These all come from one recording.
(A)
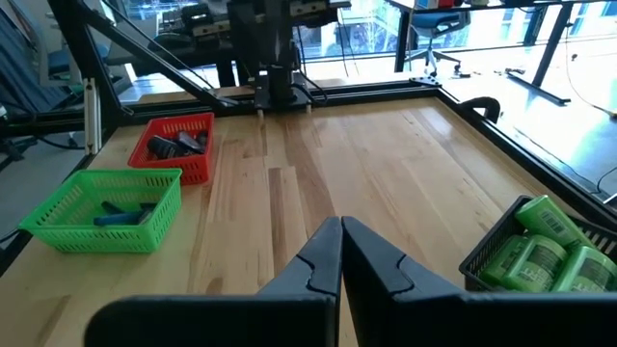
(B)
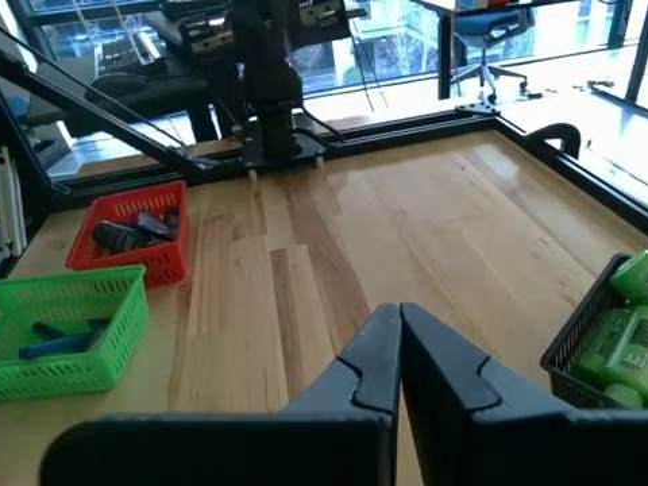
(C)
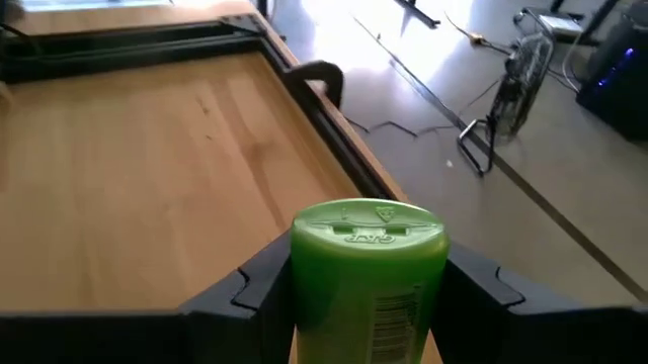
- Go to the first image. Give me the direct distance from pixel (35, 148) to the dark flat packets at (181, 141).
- ~262 cm
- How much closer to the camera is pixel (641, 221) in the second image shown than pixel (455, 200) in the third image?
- 107 cm
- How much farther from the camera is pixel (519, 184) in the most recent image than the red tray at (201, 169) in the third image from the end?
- 119 cm
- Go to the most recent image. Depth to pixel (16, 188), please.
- ~29 cm
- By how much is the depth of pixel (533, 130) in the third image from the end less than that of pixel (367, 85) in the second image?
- 119 cm
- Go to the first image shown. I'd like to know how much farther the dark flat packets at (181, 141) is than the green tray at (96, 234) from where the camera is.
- ~14 cm
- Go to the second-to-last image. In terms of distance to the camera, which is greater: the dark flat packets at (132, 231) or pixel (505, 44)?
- Pixel (505, 44)
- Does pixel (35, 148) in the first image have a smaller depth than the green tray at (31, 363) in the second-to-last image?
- No
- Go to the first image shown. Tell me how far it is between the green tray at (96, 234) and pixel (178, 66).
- ~53 cm
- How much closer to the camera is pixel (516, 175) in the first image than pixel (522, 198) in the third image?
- 111 cm
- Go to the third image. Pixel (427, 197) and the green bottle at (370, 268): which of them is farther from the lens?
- Pixel (427, 197)
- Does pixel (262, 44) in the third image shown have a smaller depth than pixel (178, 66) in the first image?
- Yes
